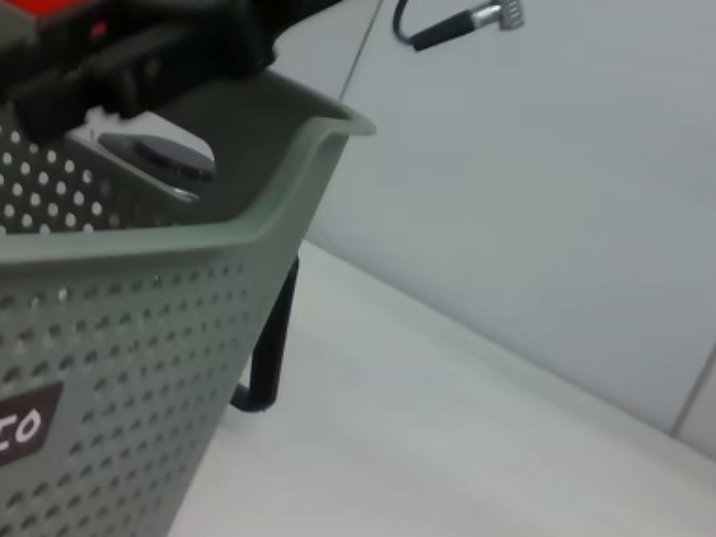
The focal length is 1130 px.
### Taking depth into account, what's the distance between the spot at (x=649, y=168) and the spot at (x=556, y=345) (cm)?
16.2

### depth of the spot at (x=550, y=172)
Give it in cm.
92.9

### Okay, the spot at (x=353, y=468) versus the spot at (x=495, y=295): which one's closer to the camera?
spot at (x=353, y=468)

### How far off is the spot at (x=556, y=345) from whoever took this picture (cm)?
93.9

